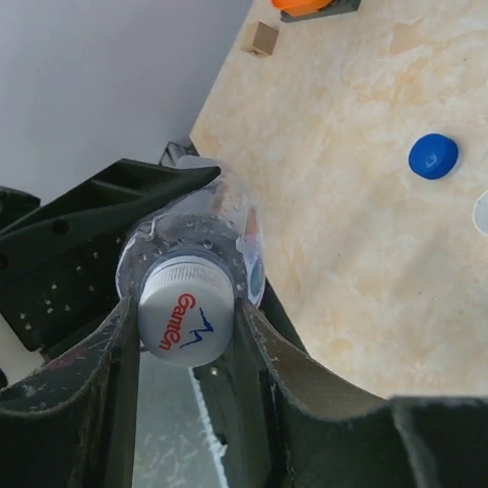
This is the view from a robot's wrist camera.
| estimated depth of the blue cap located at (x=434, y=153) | 29.5 centimeters. |
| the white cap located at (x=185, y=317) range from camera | 13.5 centimeters. |
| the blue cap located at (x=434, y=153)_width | 2.9 centimeters. |
